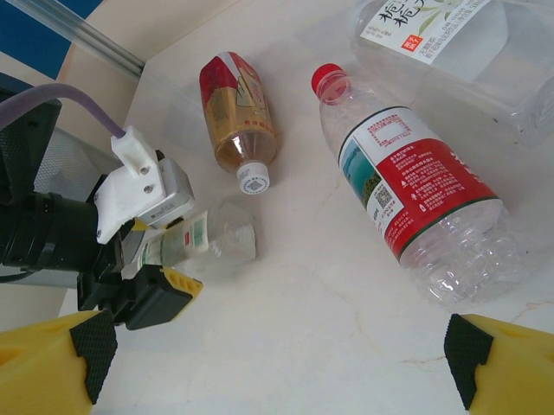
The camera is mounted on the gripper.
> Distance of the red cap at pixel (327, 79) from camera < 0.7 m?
Yes
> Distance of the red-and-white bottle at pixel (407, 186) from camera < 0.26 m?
Yes
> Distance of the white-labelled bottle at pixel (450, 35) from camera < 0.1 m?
No
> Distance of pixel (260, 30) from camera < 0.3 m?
No
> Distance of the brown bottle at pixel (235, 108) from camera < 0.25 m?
No
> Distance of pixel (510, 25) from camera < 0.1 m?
No
